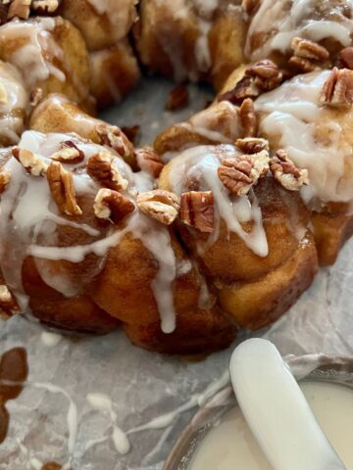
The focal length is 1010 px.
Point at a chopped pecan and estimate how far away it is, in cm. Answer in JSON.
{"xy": [63, 189], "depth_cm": 35.9}
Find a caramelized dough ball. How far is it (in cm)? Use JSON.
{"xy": [71, 121], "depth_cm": 39.2}
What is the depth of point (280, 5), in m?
0.402
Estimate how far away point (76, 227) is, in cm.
36.3
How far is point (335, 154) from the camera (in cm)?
36.8
